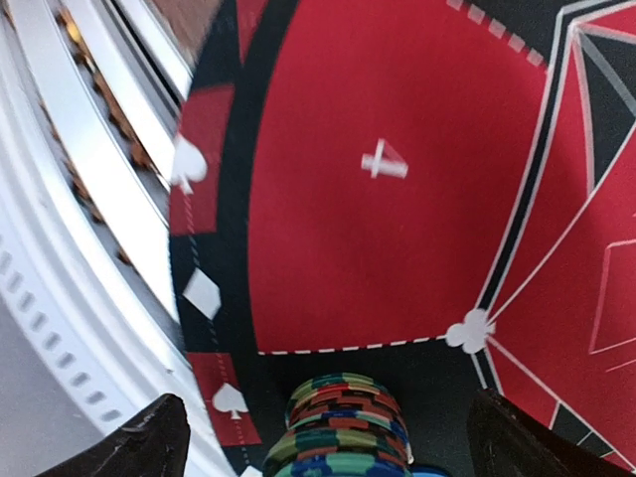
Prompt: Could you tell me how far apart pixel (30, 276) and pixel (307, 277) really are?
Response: It's about 4.9 in.

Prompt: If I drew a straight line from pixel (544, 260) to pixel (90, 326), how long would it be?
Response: About 6.6 in apart.

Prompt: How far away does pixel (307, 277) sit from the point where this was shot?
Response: 3.9 in, roughly.

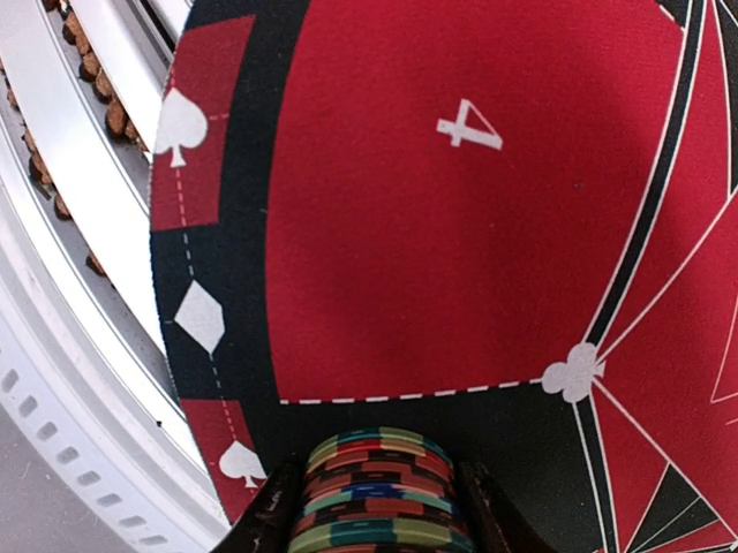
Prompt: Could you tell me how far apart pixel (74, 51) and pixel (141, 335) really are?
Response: It's about 3.0 in.

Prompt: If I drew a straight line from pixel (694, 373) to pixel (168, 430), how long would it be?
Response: About 5.9 in apart.

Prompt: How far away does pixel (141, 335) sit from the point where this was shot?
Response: 3.3 in, roughly.

